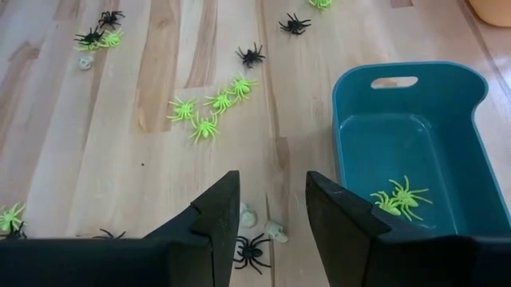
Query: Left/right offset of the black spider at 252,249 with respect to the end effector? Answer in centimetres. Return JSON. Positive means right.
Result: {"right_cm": -1.2}
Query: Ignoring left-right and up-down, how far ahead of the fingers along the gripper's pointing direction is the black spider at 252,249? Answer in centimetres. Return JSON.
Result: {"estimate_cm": 6.1}
